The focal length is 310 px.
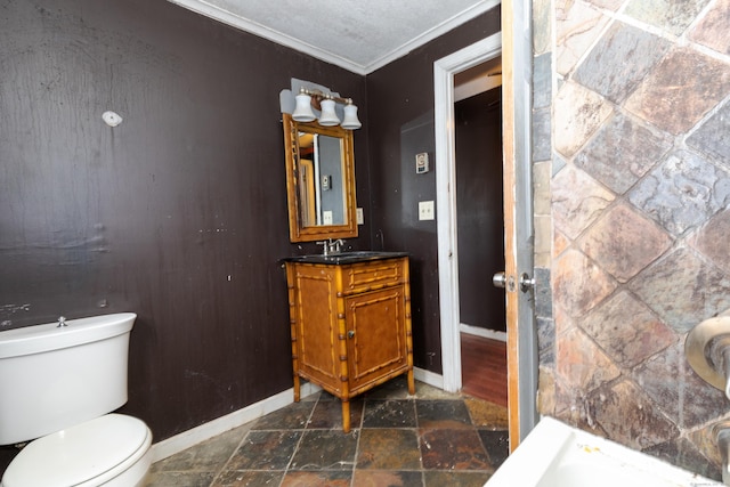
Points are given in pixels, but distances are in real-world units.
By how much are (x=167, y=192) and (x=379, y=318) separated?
132cm

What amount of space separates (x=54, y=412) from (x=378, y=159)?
217cm

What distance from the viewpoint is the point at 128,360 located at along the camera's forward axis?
1.45 meters

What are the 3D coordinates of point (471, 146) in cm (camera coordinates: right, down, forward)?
(105, -95, 307)

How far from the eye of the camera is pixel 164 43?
5.15 feet

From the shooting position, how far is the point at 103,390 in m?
1.24

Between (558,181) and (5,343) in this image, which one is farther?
(5,343)

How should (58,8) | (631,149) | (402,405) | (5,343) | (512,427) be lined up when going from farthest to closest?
1. (402,405)
2. (58,8)
3. (5,343)
4. (512,427)
5. (631,149)

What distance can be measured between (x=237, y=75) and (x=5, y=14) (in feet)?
2.93

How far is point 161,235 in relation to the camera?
156 cm

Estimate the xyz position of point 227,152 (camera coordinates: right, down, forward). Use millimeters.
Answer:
(-779, -517, 1769)

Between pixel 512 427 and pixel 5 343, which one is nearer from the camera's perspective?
pixel 512 427

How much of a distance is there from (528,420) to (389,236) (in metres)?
1.65

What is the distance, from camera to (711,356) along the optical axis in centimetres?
53

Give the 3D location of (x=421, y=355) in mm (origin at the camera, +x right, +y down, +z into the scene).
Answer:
(404, 800, 2234)

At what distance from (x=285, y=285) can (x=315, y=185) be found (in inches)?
27.5

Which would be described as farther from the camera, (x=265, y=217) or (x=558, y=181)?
(x=265, y=217)

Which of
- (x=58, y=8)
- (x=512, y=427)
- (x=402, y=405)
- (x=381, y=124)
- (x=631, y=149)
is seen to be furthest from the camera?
(x=381, y=124)

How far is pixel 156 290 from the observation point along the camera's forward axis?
1548 mm

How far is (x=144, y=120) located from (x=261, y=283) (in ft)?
3.35

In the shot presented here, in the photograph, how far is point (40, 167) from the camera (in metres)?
1.28

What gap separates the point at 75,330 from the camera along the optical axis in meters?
1.19

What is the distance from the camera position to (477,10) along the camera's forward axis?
1773mm
